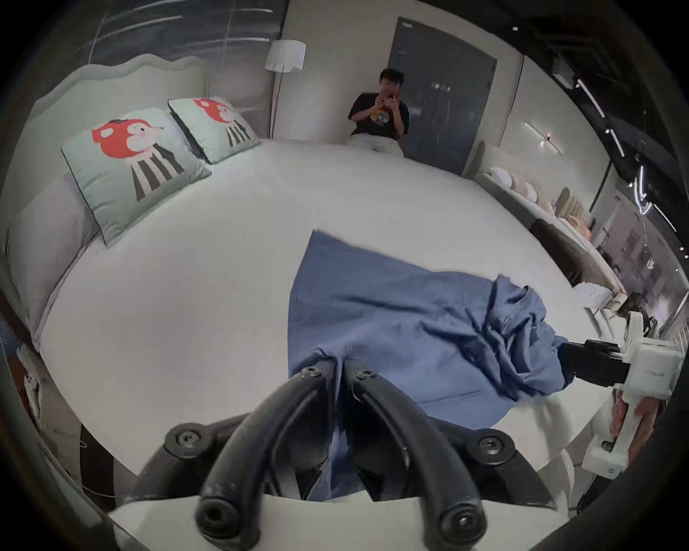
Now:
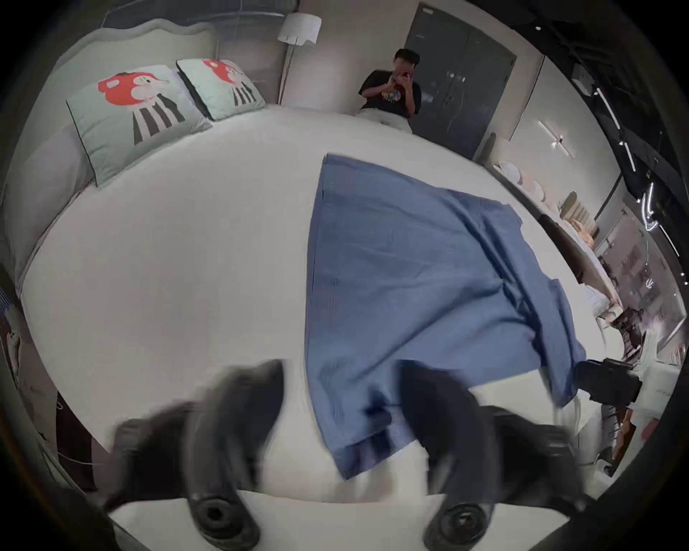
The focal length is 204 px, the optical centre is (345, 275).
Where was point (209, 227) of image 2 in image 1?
[230, 306]
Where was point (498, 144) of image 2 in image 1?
[488, 151]
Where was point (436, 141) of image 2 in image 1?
[426, 157]
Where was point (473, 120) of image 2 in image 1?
[460, 131]
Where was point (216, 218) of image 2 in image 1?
[234, 296]
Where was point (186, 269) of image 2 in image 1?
[219, 349]
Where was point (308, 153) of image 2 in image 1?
[306, 207]
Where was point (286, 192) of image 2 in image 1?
[292, 261]
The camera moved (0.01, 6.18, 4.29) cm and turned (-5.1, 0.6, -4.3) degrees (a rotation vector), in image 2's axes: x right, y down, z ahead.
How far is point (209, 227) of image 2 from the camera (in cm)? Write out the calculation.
Match in image 1: (230, 306)
Lens distortion: too large to triangulate
Depth ~ 19.5 cm
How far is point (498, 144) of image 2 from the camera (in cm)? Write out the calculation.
Match in image 1: (488, 151)
Lens distortion: too large to triangulate
Depth ~ 188.6 cm
